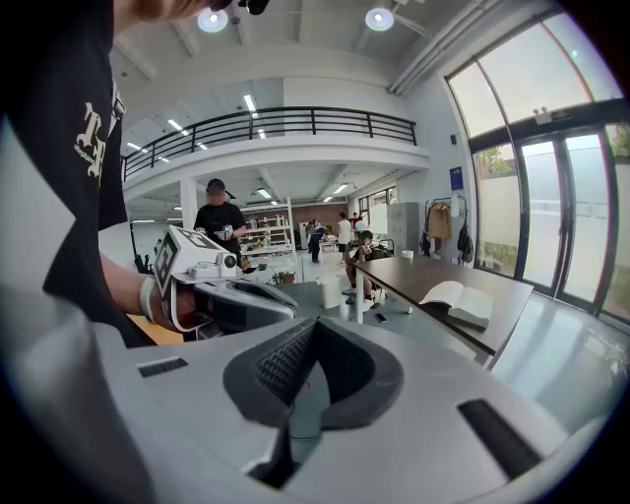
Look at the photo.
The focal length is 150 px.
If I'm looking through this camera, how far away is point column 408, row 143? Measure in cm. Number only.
297

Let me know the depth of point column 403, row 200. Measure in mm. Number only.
4134

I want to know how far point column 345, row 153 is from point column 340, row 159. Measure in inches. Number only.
7

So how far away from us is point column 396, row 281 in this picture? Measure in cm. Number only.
91

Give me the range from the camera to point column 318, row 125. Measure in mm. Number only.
2648

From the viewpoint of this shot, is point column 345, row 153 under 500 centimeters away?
yes

